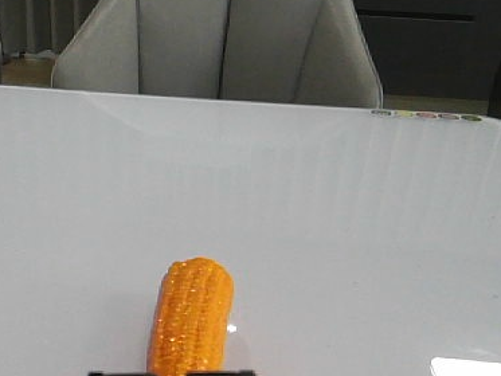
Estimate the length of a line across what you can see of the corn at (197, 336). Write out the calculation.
True span ≈ 4.0 cm
Edge pixels: (151, 329), (223, 340)
Span in pixels = sqrt((223 - 151)^2 + (340 - 329)^2) = 73 px
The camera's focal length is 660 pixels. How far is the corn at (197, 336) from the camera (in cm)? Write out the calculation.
Depth = focal length * true span / span in pixels = 660 * 4.0 / 73 = 36.2 cm
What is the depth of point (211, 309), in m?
0.377
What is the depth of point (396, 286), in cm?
48.4
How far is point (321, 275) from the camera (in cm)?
49.1
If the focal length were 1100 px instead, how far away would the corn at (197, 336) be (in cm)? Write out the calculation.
Depth = focal length * true span / span in pixels = 1100 * 4.0 / 73 = 60.3 cm
